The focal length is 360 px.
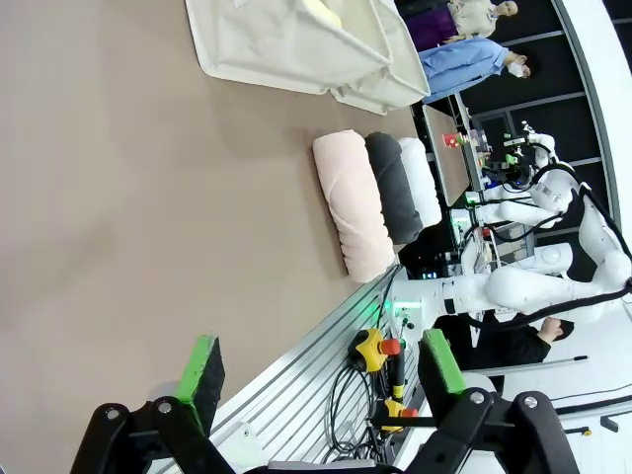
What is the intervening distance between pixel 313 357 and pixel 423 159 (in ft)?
1.635

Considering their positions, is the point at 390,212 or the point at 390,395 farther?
the point at 390,395

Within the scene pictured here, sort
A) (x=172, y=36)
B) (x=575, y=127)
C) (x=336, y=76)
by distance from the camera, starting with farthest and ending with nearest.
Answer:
(x=575, y=127), (x=336, y=76), (x=172, y=36)

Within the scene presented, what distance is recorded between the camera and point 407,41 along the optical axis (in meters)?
0.755

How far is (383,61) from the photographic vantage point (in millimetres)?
464

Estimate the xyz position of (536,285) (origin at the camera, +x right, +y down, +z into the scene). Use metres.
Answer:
(0.567, 0.111, 0.795)

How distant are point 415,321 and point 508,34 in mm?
4091

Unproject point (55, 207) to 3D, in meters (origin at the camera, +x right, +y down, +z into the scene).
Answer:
(-0.182, -0.024, 0.205)

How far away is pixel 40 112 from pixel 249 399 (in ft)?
1.562

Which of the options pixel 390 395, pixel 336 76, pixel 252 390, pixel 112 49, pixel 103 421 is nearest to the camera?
pixel 103 421

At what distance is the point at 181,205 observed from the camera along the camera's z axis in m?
0.304

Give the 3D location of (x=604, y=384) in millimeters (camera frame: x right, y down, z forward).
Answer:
(2456, 1207, 2146)

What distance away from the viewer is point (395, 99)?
0.698 m

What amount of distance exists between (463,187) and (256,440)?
2374mm

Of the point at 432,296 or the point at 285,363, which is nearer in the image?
the point at 285,363

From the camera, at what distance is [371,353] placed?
2.538 ft

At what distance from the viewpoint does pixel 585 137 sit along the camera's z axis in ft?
10.775

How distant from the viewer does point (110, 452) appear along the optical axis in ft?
0.243

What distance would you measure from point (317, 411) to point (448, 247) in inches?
60.03

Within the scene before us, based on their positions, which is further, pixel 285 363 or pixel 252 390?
pixel 285 363

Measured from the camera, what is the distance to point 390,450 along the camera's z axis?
0.840m

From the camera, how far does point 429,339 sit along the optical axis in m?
0.133

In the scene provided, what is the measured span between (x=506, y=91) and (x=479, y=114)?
46.7 cm
